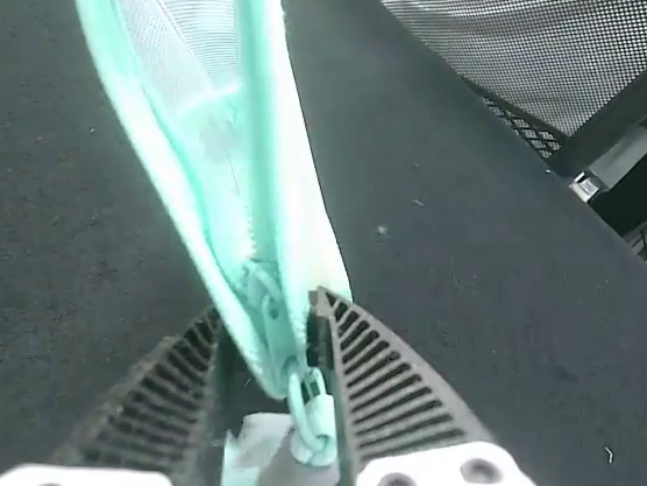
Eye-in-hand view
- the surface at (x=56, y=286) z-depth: 25.0cm
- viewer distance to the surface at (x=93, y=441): 8.3cm
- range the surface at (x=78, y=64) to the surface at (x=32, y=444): 22.7cm
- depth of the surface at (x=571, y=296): 36.4cm
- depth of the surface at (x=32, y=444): 21.3cm
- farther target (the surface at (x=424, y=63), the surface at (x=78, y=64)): the surface at (x=424, y=63)
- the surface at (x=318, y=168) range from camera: 34.8cm
